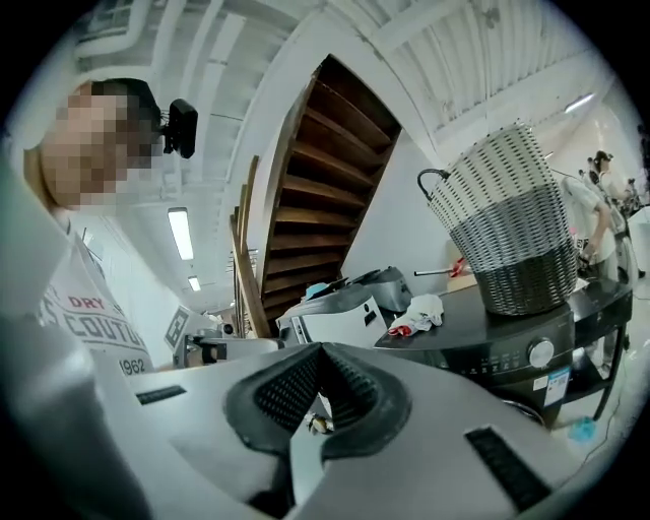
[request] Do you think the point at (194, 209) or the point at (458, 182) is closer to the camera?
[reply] the point at (458, 182)
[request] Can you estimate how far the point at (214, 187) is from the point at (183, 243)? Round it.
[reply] 0.8 m
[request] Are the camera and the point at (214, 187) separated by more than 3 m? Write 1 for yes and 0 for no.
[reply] 0
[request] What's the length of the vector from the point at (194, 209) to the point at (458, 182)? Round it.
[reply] 2.3 m
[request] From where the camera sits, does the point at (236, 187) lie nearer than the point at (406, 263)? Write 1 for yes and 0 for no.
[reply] 1
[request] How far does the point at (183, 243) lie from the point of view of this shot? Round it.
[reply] 1.5 m
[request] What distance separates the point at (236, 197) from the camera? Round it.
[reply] 1.5 m
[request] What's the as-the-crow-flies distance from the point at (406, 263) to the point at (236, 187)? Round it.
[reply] 2.0 m
